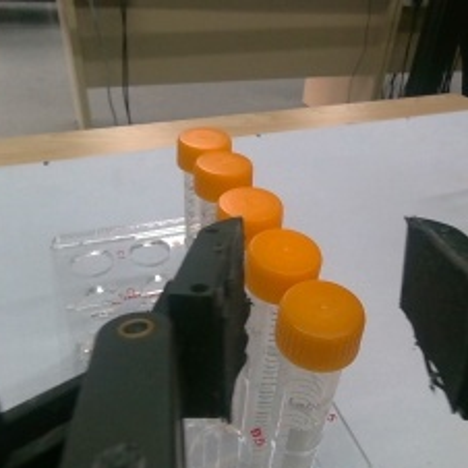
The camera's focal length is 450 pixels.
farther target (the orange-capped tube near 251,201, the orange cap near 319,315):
the orange-capped tube
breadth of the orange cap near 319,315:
1.9 cm
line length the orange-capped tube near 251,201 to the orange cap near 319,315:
4.9 cm
